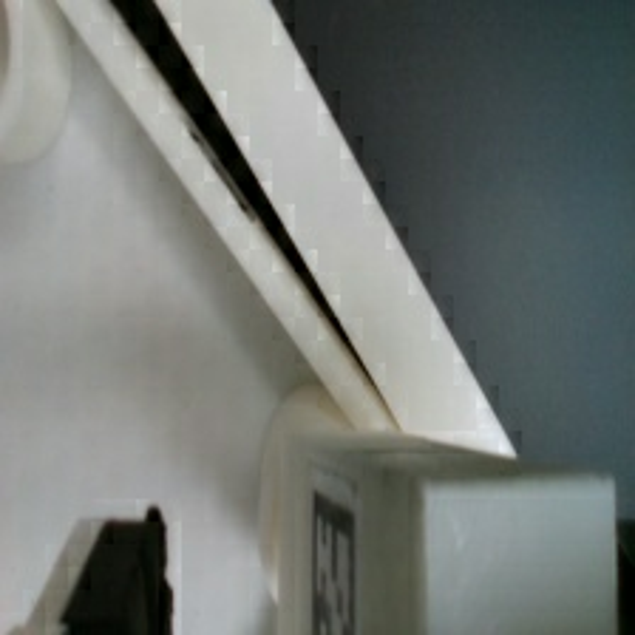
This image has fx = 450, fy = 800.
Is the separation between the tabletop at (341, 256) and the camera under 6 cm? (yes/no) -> No.
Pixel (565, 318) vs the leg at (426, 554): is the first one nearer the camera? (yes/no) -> No.
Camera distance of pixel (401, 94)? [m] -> 0.145 m.
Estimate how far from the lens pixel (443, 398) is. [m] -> 0.125 m.
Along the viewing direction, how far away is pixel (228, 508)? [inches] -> 5.8 in.
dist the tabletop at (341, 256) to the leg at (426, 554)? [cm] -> 6.5 cm.
